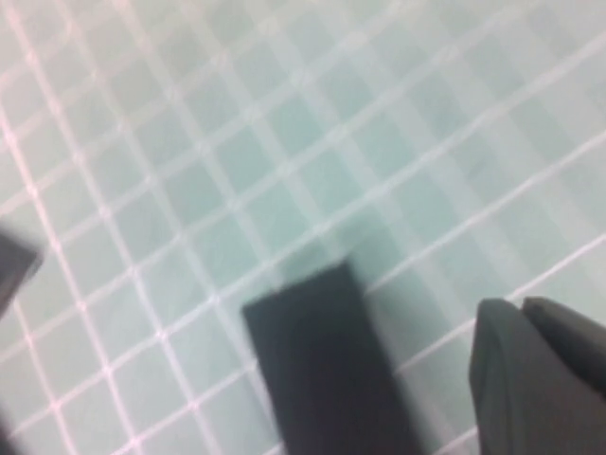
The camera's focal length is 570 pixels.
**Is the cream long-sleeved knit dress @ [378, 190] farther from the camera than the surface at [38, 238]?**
This photo doesn't show any cream long-sleeved knit dress.

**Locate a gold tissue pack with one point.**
The camera can't see the gold tissue pack from here.

